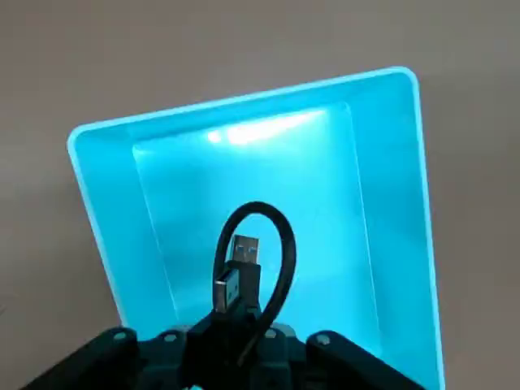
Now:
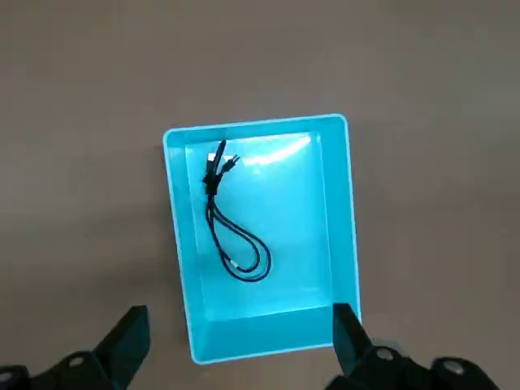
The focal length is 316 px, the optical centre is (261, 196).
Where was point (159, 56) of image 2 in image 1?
out of view
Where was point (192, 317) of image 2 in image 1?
out of view
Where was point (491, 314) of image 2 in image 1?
out of view
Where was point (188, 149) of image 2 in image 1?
[137, 152]
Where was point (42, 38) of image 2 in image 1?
out of view
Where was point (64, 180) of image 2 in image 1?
out of view
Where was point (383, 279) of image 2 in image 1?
[452, 315]
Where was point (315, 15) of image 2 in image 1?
out of view
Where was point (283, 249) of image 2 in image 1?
[304, 290]
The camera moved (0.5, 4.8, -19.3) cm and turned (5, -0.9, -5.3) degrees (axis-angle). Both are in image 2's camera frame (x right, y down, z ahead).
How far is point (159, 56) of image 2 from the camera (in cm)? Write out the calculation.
Same point in image 1: out of view, so can't triangulate
Depth: about 48.0 cm
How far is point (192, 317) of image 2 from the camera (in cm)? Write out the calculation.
Same point in image 1: out of view, so can't triangulate
Depth: about 43.7 cm
